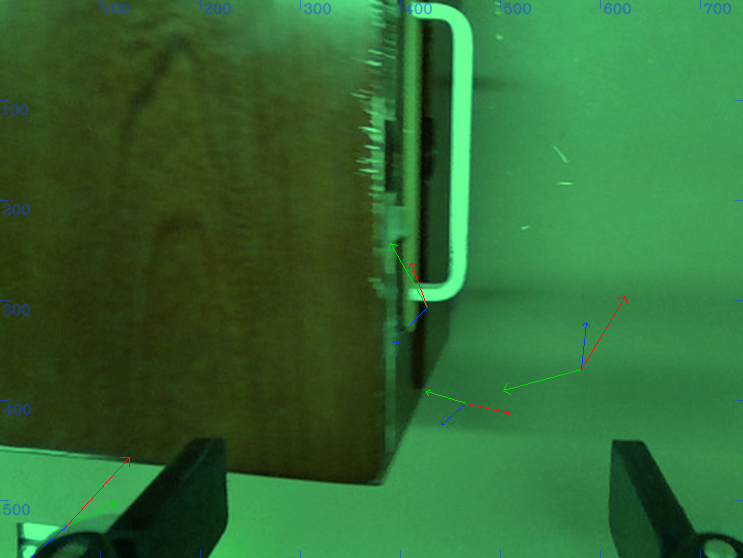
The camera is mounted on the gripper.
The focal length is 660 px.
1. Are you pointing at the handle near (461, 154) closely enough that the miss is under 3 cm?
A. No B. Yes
A
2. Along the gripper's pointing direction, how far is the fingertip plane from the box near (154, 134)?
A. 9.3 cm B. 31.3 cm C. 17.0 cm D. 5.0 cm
C
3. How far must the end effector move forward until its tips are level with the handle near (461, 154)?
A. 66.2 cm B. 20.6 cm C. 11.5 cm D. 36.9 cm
B
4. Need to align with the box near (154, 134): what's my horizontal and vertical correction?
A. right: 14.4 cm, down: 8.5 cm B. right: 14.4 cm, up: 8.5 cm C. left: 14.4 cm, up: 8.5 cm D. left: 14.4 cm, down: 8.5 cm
C
